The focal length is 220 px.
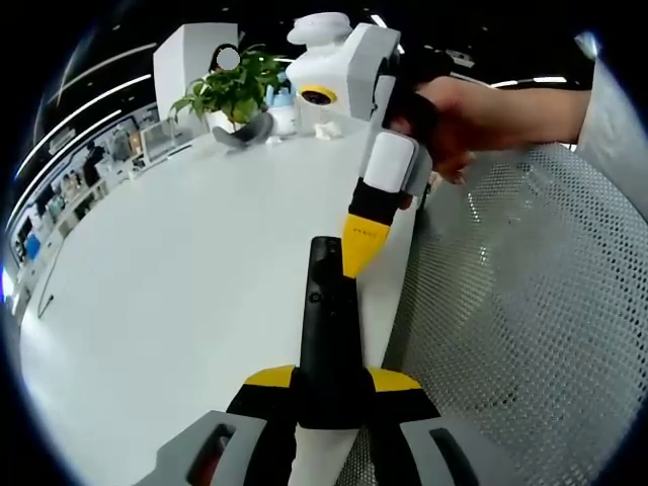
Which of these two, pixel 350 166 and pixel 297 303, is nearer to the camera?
pixel 297 303

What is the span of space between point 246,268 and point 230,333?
0.07 meters

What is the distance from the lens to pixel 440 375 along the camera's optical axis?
118 mm

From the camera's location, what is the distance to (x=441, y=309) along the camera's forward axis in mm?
152

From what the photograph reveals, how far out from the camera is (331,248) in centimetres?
16.3

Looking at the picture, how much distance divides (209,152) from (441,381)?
75.2 centimetres

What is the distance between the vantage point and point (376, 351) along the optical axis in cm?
13.4

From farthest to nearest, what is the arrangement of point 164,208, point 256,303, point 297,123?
point 297,123 → point 164,208 → point 256,303

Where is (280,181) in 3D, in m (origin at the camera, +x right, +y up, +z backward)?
(-0.086, 0.124, -0.313)

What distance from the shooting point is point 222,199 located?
0.28 meters

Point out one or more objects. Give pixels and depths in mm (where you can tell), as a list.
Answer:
- black remote control (326, 334): 113 mm
- potted green plant (231, 89)
- white table (182, 282): 174 mm

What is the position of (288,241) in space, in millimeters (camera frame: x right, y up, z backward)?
(-48, 20, -213)

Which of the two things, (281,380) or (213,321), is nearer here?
(281,380)

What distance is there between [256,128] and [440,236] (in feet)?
1.87

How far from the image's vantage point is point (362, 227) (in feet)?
0.44

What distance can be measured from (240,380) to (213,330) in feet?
0.16

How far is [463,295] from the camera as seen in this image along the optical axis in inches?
5.65

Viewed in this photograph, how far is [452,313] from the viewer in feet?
0.47
